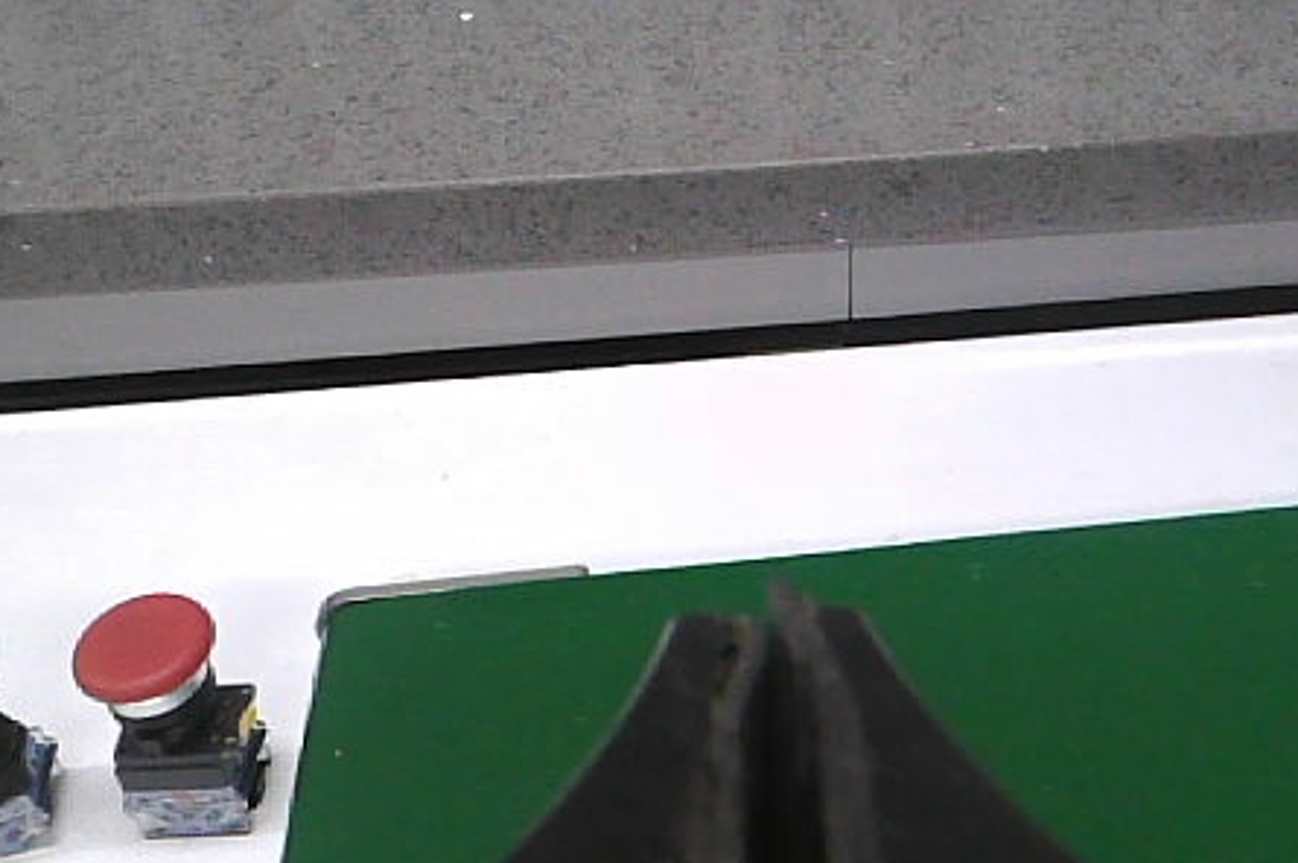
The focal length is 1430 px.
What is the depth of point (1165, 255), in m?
0.614
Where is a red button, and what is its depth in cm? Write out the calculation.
Pixel: (144, 651)
Opposite edges: (77, 648), (211, 648)
Apparent size = 211 - 77 = 134 px
Actual size ≈ 3.8 cm
Distance = focal length * actual size / apparent size = 1430 * 3.8 / 134 = 40.6 cm
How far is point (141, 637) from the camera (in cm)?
41.3
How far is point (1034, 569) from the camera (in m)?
0.424
